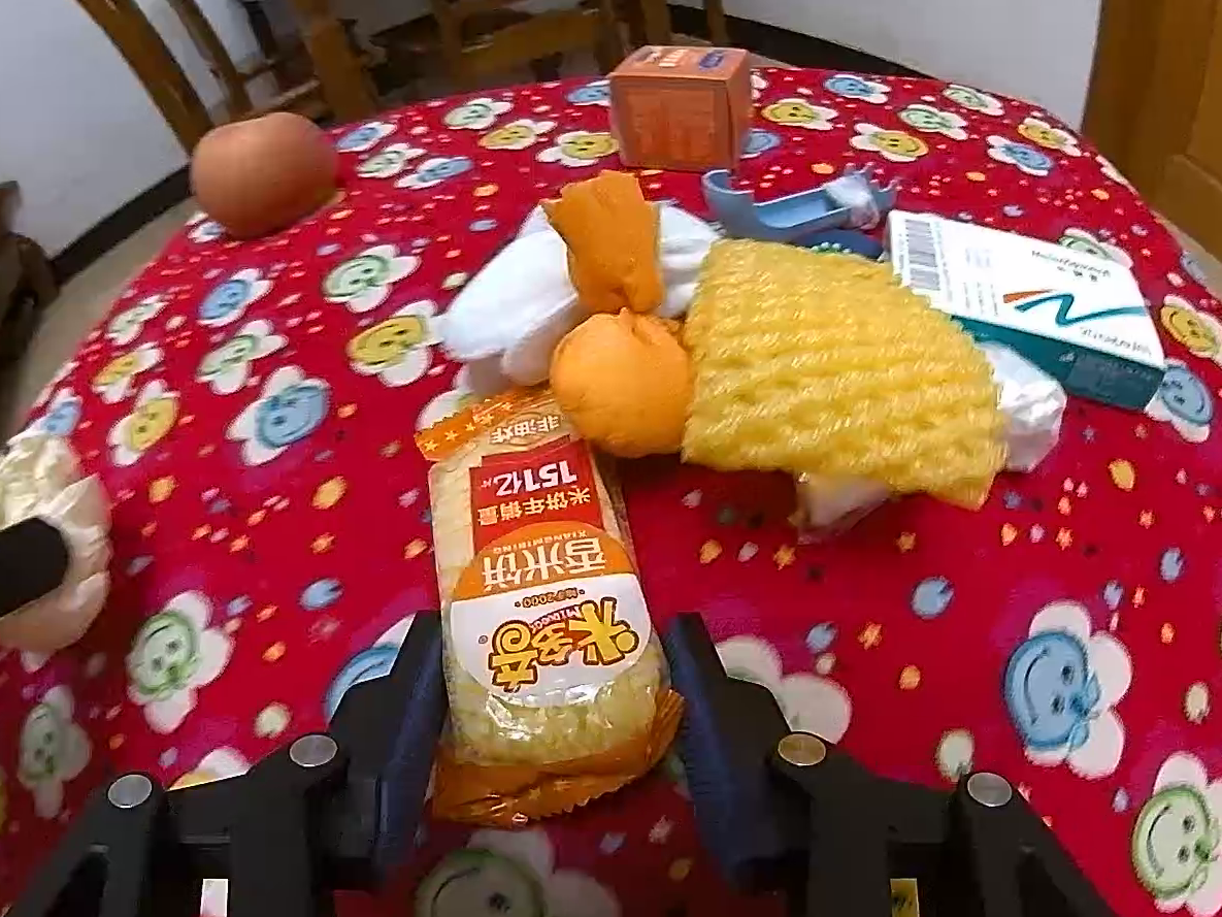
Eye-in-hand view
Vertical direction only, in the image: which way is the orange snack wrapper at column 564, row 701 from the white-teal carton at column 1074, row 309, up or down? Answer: down
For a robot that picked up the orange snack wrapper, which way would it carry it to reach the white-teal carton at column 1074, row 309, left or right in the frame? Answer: right
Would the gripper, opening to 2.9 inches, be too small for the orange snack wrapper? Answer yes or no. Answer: no
